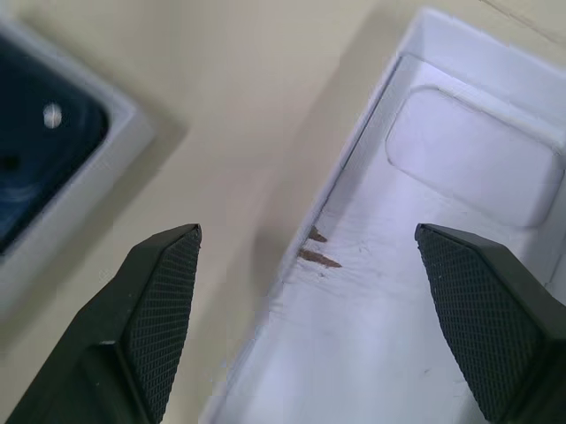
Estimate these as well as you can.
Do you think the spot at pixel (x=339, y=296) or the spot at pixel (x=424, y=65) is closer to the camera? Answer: The spot at pixel (x=339, y=296)
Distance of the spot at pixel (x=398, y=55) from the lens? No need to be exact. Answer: 15 centimetres
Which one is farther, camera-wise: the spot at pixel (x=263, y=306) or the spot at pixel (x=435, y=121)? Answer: The spot at pixel (x=435, y=121)
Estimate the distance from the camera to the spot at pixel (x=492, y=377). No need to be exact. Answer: 7 centimetres
